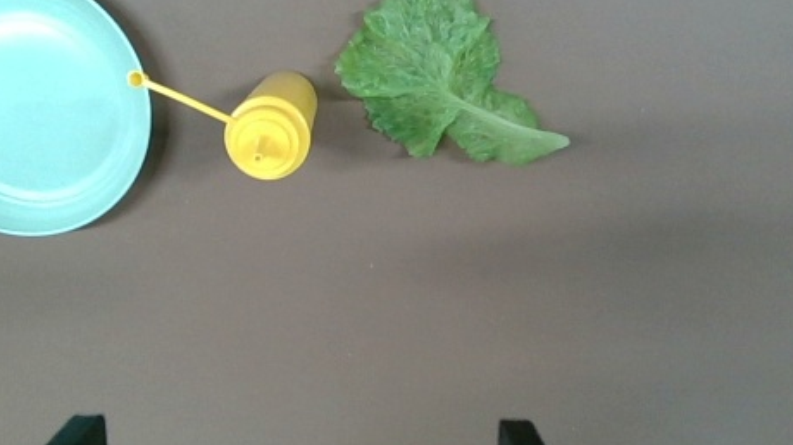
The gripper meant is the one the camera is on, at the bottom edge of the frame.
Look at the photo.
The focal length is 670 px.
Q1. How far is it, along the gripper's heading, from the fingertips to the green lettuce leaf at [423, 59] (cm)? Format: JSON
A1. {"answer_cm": 33.1}

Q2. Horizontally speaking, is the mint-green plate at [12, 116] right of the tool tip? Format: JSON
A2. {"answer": false}

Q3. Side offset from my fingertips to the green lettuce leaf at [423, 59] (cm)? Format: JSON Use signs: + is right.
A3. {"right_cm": 6.5}

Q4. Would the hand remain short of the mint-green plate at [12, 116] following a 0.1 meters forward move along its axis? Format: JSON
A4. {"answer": true}

